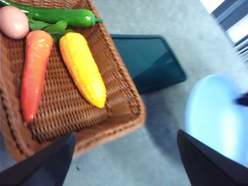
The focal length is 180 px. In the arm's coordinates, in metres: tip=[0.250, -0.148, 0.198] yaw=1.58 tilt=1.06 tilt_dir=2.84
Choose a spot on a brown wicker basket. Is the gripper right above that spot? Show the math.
Brown wicker basket: at (124, 100)
Spot straight below the gripper: (68, 179)
Gap right in the picture ~ 0.063 m
Gap up in the picture ~ 0.122 m
Picture right, in the arm's axes = (cos(yaw), sin(yaw)) = (cos(1.58), sin(1.58)) = (-0.009, 1.000)
Picture up, in the arm's axes = (-sin(yaw), cos(yaw)) = (-1.000, -0.009)
Move = gap right * picture right + gap up * picture up = 0.063 * (-0.009, 1.000) + 0.122 * (-1.000, -0.009) = (-0.123, 0.062) m
Target = tip + move = (0.250, -0.148) + (-0.123, 0.062) = (0.127, -0.086) m
Distance to move = sqrt((-0.123)**2 + 0.062**2) = 0.138 m
Lined up (within 0.02 m)? 0.138 >= 0.02, so no
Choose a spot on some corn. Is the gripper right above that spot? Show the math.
Corn: at (83, 69)
Spot straight below the gripper: (68, 179)
Gap right in the picture ~ -0.019 m (measured parallel to the ground, though from here the point appears right of the landing spot)
Gap up in the picture ~ 0.149 m
Picture right, in the arm's axes = (cos(yaw), sin(yaw)) = (cos(1.58), sin(1.58)) = (-0.009, 1.000)
Picture up, in the arm's axes = (-sin(yaw), cos(yaw)) = (-1.000, -0.009)
Move = gap right * picture right + gap up * picture up = -0.019 * (-0.009, 1.000) + 0.149 * (-1.000, -0.009) = (-0.149, -0.020) m
Target = tip + move = (0.250, -0.148) + (-0.149, -0.020) = (0.101, -0.168) m
Distance to move = sqrt((-0.149)**2 + (-0.020)**2) = 0.150 m
Lined up (within 0.02 m)? 0.150 >= 0.02, so no
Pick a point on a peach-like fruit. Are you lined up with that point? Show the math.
Peach-like fruit: at (13, 21)
Spot straight below the gripper: (68, 179)
Gap right in the picture ~ -0.133 m
Gap up in the picture ~ 0.194 m
Picture right, in the arm's axes = (cos(yaw), sin(yaw)) = (cos(1.58), sin(1.58)) = (-0.009, 1.000)
Picture up, in the arm's axes = (-sin(yaw), cos(yaw)) = (-1.000, -0.009)
Move = gap right * picture right + gap up * picture up = -0.133 * (-0.009, 1.000) + 0.194 * (-1.000, -0.009) = (-0.193, -0.135) m
Target = tip + move = (0.250, -0.148) + (-0.193, -0.135) = (0.057, -0.283) m
Distance to move = sqrt((-0.193)**2 + (-0.135)**2) = 0.236 m
Lined up (within 0.02 m)? 0.236 >= 0.02, so no
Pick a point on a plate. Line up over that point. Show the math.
Plate: at (213, 116)
Spot straight below the gripper: (68, 179)
Gap right in the picture ~ 0.233 m
Gap up in the picture ~ 0.113 m
Picture right, in the arm's axes = (cos(yaw), sin(yaw)) = (cos(1.58), sin(1.58)) = (-0.009, 1.000)
Picture up, in the arm's axes = (-sin(yaw), cos(yaw)) = (-1.000, -0.009)
Move = gap right * picture right + gap up * picture up = 0.233 * (-0.009, 1.000) + 0.113 * (-1.000, -0.009) = (-0.115, 0.232) m
Target = tip + move = (0.250, -0.148) + (-0.115, 0.232) = (0.135, 0.084) m
Distance to move = sqrt((-0.115)**2 + 0.232**2) = 0.259 m
Lined up before the move (within 0.02 m)? 0.259 >= 0.02, so no
